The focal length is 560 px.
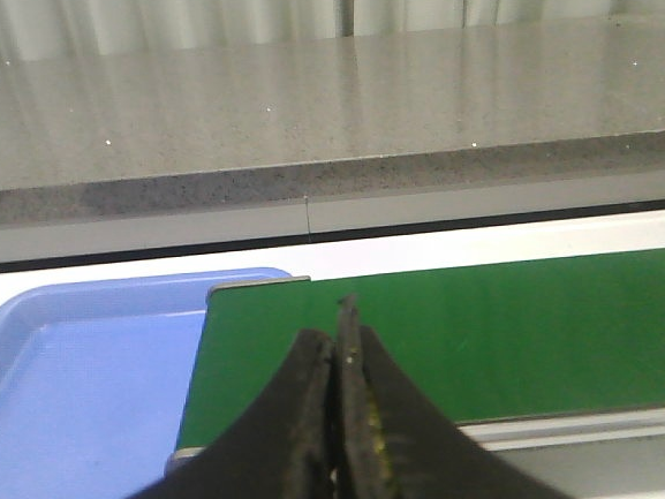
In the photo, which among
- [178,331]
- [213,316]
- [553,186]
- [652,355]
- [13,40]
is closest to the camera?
[652,355]

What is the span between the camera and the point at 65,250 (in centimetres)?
60.4

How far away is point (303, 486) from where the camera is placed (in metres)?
0.067

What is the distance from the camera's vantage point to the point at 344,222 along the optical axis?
60.6cm

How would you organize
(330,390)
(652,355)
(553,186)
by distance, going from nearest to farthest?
(330,390) < (652,355) < (553,186)

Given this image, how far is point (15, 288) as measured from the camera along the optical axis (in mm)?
578

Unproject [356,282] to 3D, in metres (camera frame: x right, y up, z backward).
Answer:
(0.018, -0.025, -0.424)

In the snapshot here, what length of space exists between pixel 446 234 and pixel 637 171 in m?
0.207

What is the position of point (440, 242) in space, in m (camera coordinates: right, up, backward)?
(0.115, 0.007, -0.598)

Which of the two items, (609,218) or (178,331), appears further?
(609,218)

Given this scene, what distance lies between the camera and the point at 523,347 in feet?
1.144

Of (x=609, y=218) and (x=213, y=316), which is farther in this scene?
(x=609, y=218)

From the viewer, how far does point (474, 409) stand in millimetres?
311

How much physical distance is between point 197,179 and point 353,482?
0.519m

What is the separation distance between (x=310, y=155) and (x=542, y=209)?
25.6cm

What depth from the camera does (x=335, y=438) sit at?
9.6 cm

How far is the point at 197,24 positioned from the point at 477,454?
1.141m

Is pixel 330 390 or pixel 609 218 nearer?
pixel 330 390

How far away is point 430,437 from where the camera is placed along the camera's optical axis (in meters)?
0.075

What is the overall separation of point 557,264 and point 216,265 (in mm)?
332

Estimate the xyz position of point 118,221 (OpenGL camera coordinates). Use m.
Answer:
(-0.222, 0.029, -0.589)

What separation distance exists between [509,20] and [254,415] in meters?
1.191

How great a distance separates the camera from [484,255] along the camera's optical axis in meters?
0.570
